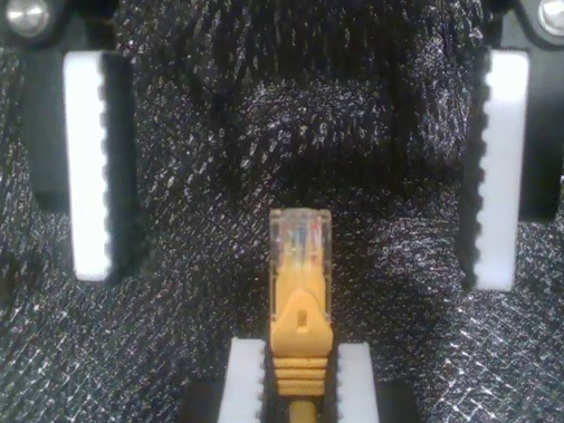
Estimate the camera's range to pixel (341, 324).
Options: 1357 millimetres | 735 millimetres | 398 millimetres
398 millimetres
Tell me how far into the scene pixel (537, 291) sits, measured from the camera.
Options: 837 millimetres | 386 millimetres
386 millimetres
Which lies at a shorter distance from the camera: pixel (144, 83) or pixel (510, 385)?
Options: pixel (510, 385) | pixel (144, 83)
pixel (510, 385)
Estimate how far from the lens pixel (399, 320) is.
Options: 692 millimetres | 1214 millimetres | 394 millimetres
394 millimetres
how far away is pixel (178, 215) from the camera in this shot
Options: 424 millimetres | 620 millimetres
424 millimetres
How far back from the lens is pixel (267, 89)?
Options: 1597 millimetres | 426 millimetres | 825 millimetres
426 millimetres
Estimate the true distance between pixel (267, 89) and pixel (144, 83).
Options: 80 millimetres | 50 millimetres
80 millimetres
